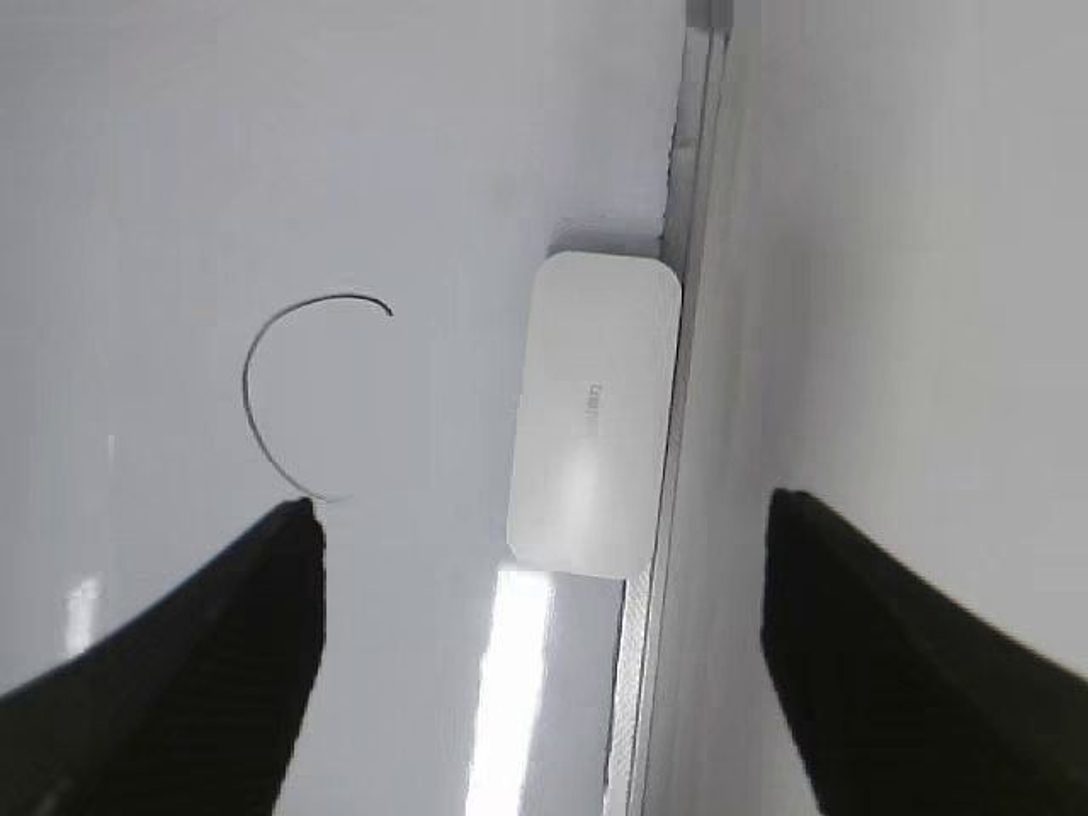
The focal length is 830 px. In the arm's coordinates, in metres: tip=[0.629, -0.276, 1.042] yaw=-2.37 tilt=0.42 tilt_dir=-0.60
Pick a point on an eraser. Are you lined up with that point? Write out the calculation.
Eraser: pixel (590, 410)
Going straight down, the gripper lands at: (578, 426)
Error right in the image ~ 0.005 m
Error up in the image ~ 0.006 m
Image right, in the arm's axes = (cos(yaw), sin(yaw)) = (cos(-2.37), sin(-2.37)) = (-0.717, -0.697)
Image up, in the arm's axes = (-sin(yaw), cos(yaw)) = (0.697, -0.717)
Move = error right * image right + error up * image up = 0.005 * (-0.717, -0.697) + 0.006 * (0.697, -0.717) = (0.001, -0.008) m
New position = tip + move = (0.629, -0.276) + (0.001, -0.008) = (0.630, -0.284) m
Distance to move = sqrt(0.001**2 + (-0.008)**2) = 0.008 m
Lined up (within 0.02 m)? 0.008 < 0.02, so yes
